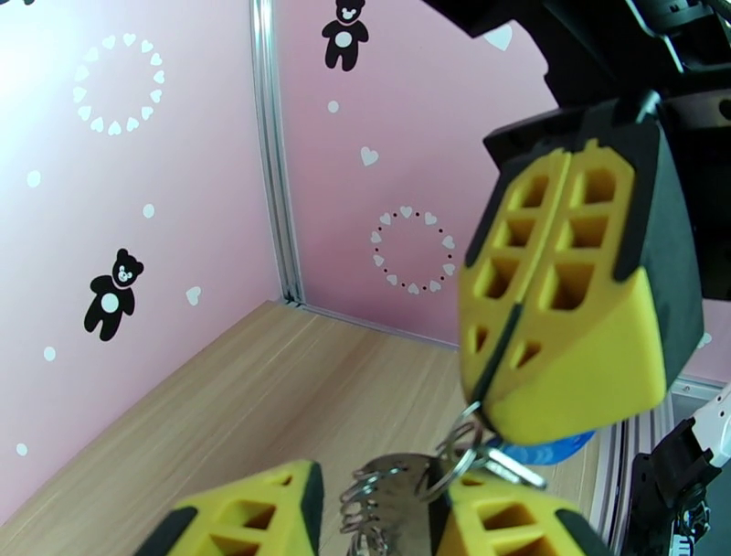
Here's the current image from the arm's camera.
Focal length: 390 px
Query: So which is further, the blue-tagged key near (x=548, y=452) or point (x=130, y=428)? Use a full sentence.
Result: Of the blue-tagged key near (x=548, y=452) and point (x=130, y=428), the one farther from the camera is point (x=130, y=428).
